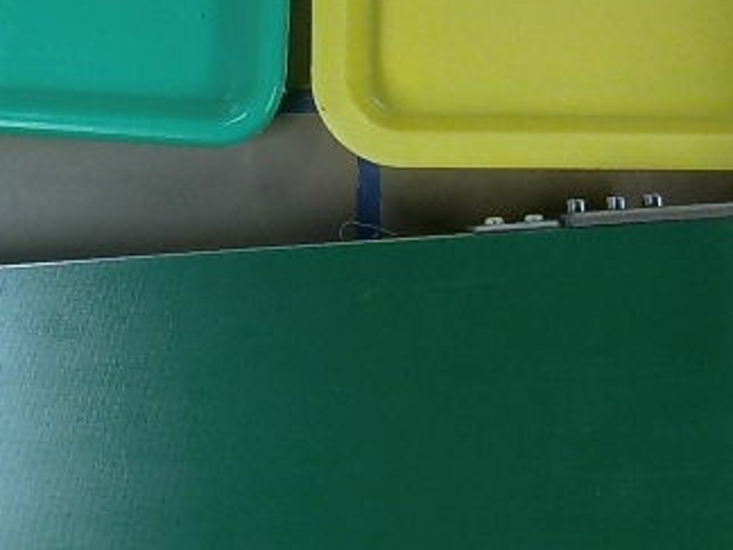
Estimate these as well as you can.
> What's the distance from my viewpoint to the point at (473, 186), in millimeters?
Somewhere near 462 mm.
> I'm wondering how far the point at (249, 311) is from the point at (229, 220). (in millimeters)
Straight line: 78 mm.
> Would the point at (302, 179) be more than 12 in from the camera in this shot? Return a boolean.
True
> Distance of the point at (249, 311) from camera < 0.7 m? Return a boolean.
True
